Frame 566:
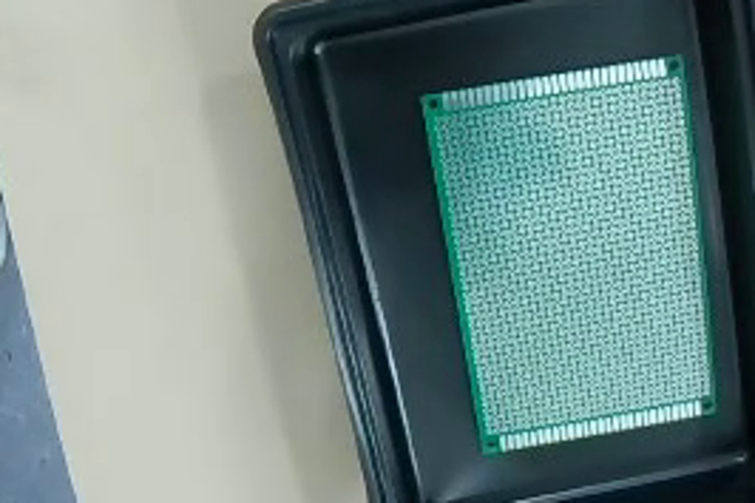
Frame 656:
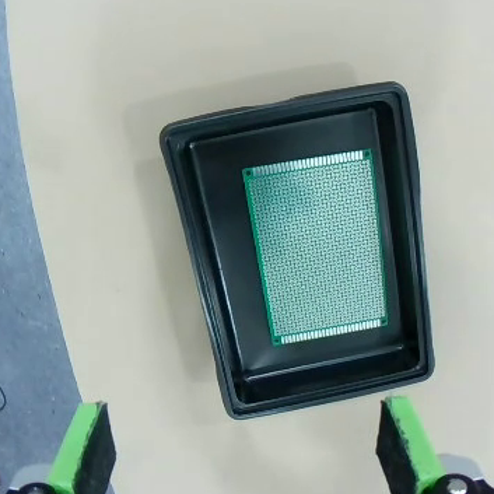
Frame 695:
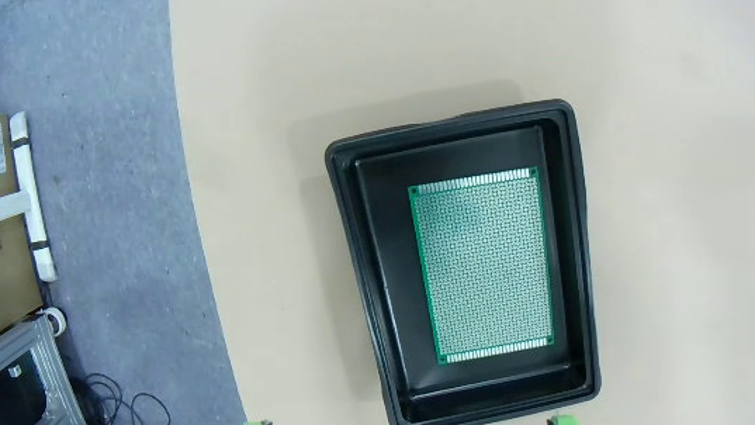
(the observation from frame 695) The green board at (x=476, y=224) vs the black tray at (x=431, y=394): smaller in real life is the green board.
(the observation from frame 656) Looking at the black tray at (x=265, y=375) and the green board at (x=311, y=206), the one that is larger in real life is the black tray.
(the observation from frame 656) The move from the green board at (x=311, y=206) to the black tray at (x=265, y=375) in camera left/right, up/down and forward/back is 2.7 centimetres to the left, 11.2 centimetres down and 3.2 centimetres forward.
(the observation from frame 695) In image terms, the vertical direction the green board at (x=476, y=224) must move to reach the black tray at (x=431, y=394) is down.
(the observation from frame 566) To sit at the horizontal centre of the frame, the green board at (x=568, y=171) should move left.
